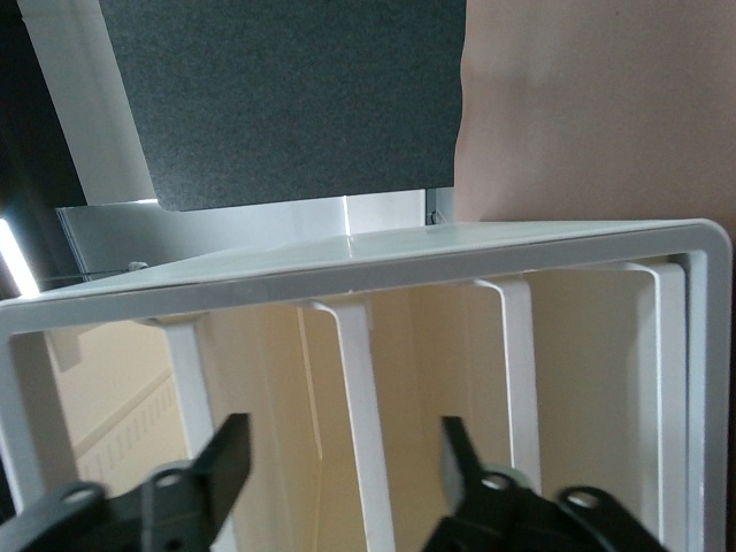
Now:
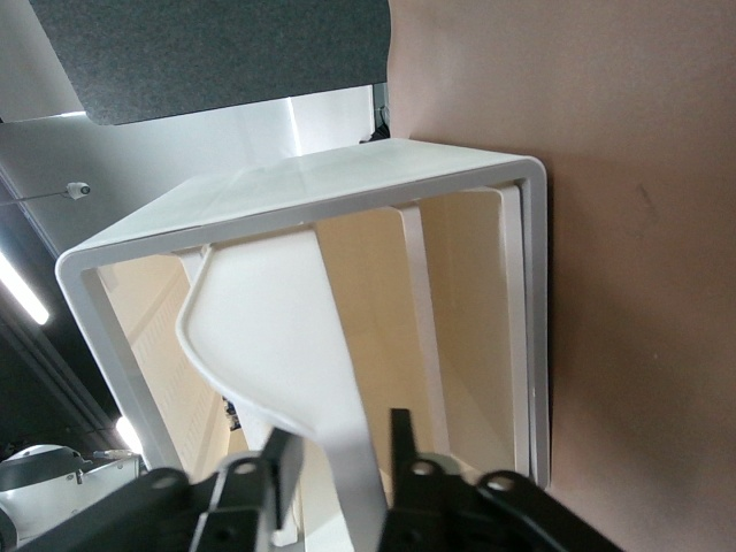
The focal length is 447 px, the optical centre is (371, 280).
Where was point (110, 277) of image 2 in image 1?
[70, 351]
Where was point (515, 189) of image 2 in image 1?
[677, 268]
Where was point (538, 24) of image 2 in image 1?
[714, 37]
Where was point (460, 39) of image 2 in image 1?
[561, 97]
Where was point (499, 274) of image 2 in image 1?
[633, 397]
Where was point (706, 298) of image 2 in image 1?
out of view
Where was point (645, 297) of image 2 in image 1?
out of view
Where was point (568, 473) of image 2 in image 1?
out of view
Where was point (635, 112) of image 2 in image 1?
out of view
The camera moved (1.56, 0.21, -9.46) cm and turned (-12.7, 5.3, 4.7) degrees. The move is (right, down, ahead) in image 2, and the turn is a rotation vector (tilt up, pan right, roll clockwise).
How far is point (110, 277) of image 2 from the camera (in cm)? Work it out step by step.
Same point in image 1: (70, 351)
Lens distortion: small
Corrected for the turn = (70, 351) rotated by (12.7, -5.3, -4.7) degrees = (15, 280)
Parallax in x = 15 - 110 = -95 px
Pixels from centre = 15 - 371 = -356 px
Depth = (focal length * move right - pixels from centre * move ahead) / parallax = (447 * 1.56 - (-356) * (-9.46)) / (-95) = (697.32 - 3367.76) / (-95) = -2670.44 / (-95) = 28.1 cm
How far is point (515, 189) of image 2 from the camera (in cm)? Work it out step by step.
Same point in image 1: (677, 268)
Lens distortion: small
Corrected for the turn = (677, 268) rotated by (12.7, -5.3, -4.7) degrees = (623, 147)
Parallax in x = 623 - 515 = 108 px
Pixels from centre = 623 - 371 = 252 px
Depth = (focal length * move right - pixels from centre * move ahead) / parallax = (447 * 1.56 - 252 * (-9.46)) / 108 = (697.32 - (-2383.92)) / 108 = 3081.24 / 108 = 28.5 cm
